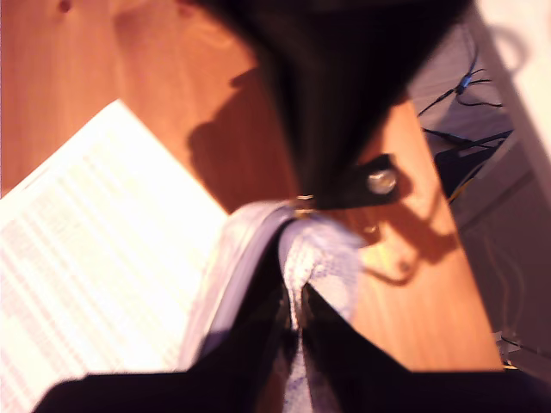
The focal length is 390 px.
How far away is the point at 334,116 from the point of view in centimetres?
12.1

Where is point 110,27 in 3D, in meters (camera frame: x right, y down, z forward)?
(-0.120, -0.129, 0.276)

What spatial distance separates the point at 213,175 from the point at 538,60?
8.23 inches

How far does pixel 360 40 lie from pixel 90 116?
0.21m

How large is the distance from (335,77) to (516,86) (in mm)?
181

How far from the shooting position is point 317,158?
0.14 metres

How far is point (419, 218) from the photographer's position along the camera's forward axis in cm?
22.7

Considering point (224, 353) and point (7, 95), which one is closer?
point (224, 353)

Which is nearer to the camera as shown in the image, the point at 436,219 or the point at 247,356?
the point at 247,356

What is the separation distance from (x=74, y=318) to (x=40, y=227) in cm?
6.3

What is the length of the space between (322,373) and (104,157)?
218mm

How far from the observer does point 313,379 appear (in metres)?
0.10

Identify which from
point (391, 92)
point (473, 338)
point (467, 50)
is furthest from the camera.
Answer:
point (467, 50)

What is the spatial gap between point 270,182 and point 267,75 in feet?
0.35

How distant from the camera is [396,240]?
0.23 metres

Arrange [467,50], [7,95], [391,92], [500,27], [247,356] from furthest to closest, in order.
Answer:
[467,50]
[7,95]
[500,27]
[391,92]
[247,356]

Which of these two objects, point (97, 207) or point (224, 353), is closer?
point (224, 353)

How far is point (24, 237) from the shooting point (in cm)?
24.7

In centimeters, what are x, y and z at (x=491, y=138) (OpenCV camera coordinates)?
(52.6, -18.1, 98.3)

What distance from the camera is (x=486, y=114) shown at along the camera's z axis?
39.45 inches

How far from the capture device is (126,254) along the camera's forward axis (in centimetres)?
23.8

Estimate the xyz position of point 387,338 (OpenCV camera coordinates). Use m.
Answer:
(0.058, 0.070, 0.214)

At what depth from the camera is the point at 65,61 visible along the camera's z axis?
0.27 meters
